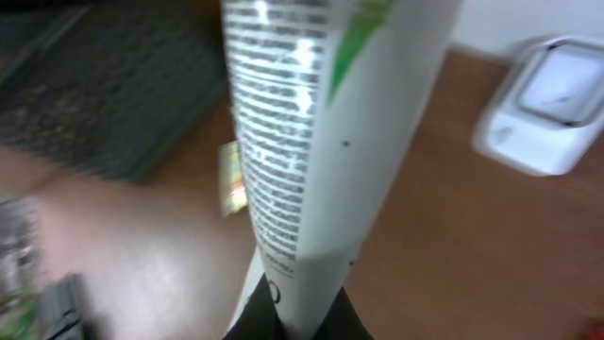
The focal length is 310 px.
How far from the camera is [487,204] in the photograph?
14.21 inches

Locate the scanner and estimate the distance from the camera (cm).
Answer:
(552, 105), 31.8 cm

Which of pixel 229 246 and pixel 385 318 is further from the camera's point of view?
pixel 229 246

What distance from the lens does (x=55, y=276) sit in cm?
63.3

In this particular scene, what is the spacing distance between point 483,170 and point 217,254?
40.0 cm

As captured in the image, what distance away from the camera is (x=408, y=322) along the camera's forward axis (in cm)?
33.9

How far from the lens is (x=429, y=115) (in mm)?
445

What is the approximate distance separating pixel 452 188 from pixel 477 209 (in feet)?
0.123

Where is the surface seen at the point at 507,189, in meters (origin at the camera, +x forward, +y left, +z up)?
(0.360, -0.246, -0.024)

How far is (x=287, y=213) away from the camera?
63mm

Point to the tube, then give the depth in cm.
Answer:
[321,142], 5.6 cm

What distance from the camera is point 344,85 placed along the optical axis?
0.053 metres

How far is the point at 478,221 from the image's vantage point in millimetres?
357

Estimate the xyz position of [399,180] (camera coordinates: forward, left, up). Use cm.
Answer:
(41.9, -13.7, -1.7)

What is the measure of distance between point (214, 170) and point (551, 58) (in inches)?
20.32

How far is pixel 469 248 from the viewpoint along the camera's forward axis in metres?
0.348

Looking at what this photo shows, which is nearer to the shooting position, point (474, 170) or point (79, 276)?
point (474, 170)

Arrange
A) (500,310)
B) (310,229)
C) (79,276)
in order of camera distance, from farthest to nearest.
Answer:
(79,276)
(500,310)
(310,229)
